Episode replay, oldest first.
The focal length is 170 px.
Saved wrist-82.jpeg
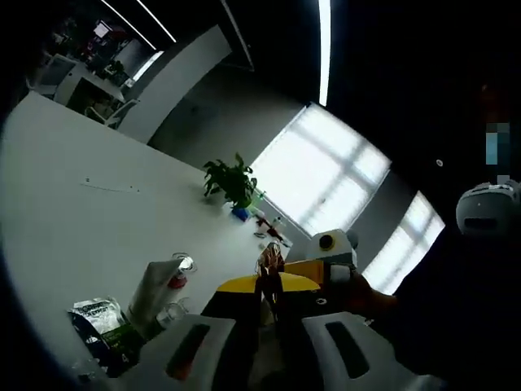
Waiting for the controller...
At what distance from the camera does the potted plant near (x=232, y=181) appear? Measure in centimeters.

About 104 cm.

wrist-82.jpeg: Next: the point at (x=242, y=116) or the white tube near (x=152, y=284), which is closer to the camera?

The white tube near (x=152, y=284), it seems.

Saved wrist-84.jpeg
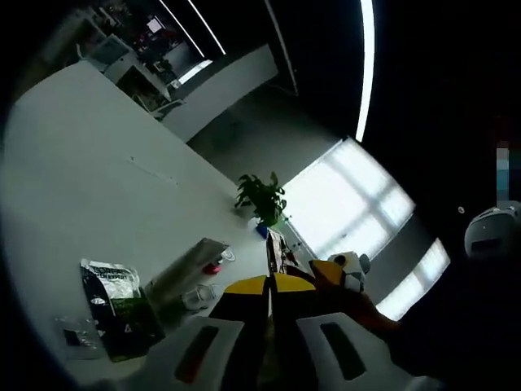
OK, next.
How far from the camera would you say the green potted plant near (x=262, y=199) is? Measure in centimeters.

That's 110 cm.

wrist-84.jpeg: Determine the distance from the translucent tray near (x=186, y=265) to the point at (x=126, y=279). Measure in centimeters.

14 cm or so.

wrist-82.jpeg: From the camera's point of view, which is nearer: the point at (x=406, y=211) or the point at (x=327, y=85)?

The point at (x=327, y=85), I think.

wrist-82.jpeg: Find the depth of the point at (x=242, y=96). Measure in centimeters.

Somewhere near 292 cm.

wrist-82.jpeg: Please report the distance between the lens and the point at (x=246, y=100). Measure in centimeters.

289 cm, roughly.

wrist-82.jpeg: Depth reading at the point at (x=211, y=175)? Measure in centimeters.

Looks like 109 cm.

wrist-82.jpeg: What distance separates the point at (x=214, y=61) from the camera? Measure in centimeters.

Around 233 cm.

